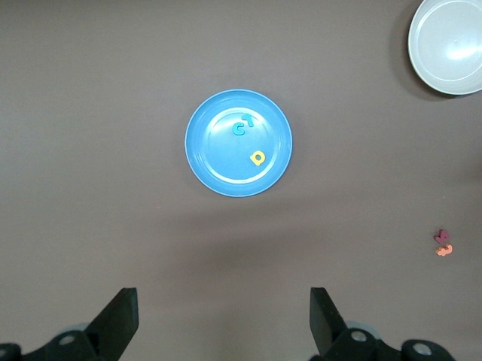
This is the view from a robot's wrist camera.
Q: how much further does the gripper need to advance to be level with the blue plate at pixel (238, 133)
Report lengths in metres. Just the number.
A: 0.40
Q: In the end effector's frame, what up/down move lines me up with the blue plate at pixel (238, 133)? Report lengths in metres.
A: 0.12 up
